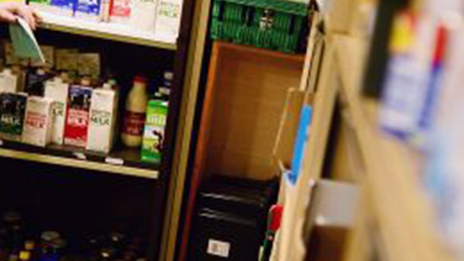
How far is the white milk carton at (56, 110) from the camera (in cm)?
325.2
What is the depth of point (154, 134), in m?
3.27
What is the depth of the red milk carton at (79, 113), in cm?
326.4
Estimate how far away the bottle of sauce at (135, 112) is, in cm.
340.2
